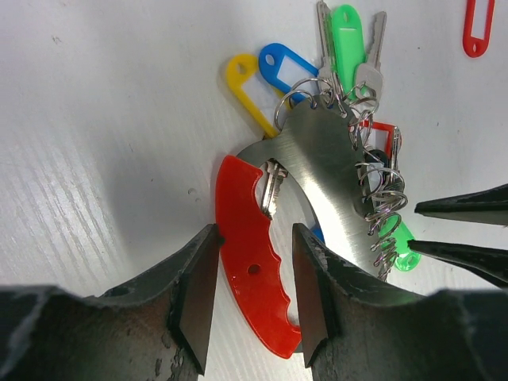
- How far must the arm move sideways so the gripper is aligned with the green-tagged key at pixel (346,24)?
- Right by 49 mm.
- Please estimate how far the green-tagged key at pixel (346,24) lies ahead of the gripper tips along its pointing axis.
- About 88 mm.
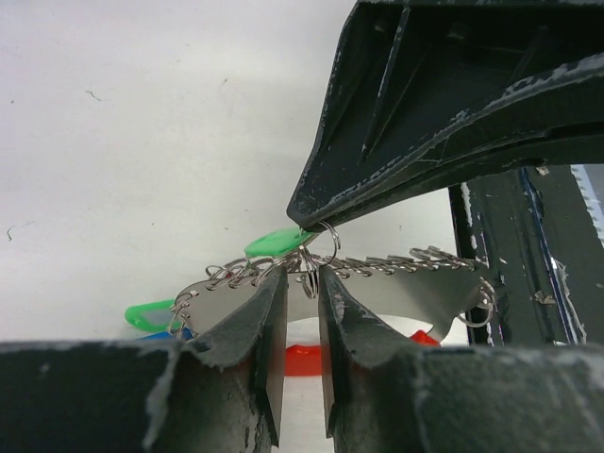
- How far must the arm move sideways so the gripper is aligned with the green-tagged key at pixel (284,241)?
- Left by 7 mm.
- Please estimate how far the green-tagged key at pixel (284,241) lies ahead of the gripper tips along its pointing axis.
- About 8 mm.
